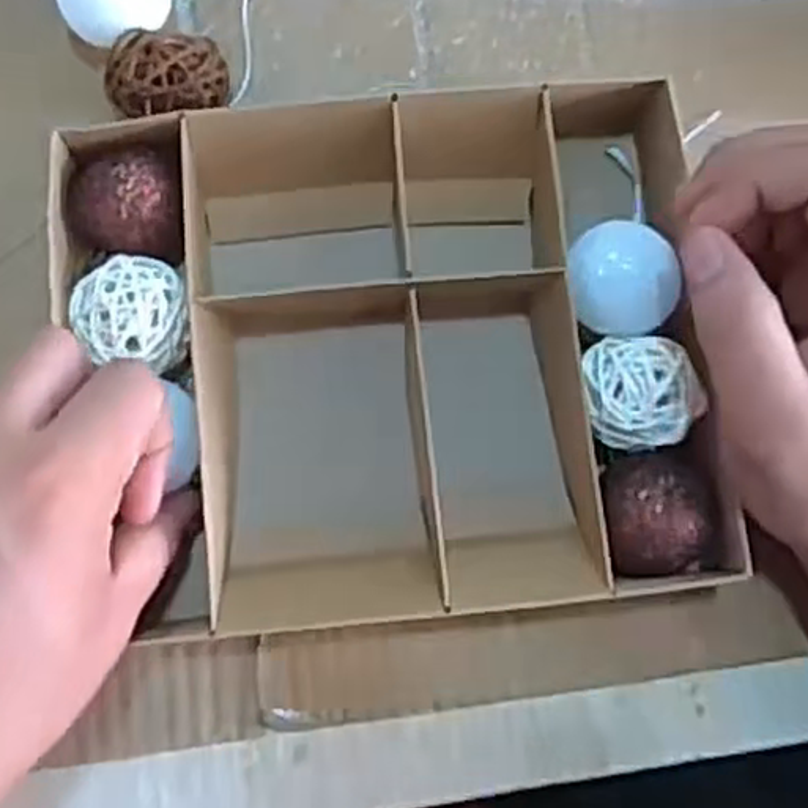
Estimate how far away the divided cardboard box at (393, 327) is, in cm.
35.6
